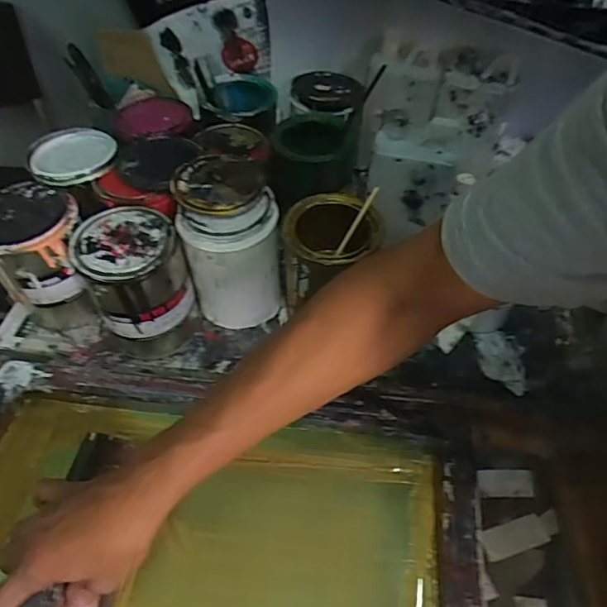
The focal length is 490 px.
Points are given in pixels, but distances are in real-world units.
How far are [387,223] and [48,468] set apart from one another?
465mm

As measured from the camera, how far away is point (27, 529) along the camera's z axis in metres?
0.362

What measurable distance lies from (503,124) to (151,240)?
46.9 centimetres

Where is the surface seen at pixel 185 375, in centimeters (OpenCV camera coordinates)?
(-14.1, 8.6, 58.3)

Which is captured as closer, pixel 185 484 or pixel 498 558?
pixel 185 484

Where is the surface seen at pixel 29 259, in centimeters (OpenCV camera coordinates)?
(-29.9, -4.8, 53.3)

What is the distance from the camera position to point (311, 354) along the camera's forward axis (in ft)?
1.122

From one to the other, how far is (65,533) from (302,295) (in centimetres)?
32.4

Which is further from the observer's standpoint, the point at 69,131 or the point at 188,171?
the point at 69,131

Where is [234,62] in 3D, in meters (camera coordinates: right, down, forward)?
(-0.105, -0.366, 0.741)

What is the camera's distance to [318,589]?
0.416m

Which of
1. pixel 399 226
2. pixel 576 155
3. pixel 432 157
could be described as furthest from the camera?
pixel 399 226

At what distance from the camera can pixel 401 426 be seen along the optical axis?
0.468 meters

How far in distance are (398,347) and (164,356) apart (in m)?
0.347

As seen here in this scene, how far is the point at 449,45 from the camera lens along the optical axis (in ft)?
1.997

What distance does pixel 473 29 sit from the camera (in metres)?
0.572

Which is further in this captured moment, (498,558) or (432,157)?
(432,157)

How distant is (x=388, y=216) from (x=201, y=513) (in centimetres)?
38.3

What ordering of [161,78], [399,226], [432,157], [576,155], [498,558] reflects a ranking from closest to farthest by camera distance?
[576,155] → [498,558] → [432,157] → [399,226] → [161,78]

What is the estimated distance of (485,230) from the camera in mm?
269

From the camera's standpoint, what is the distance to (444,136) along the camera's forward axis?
0.528m

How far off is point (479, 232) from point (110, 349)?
1.566 feet

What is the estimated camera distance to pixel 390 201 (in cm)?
57.0
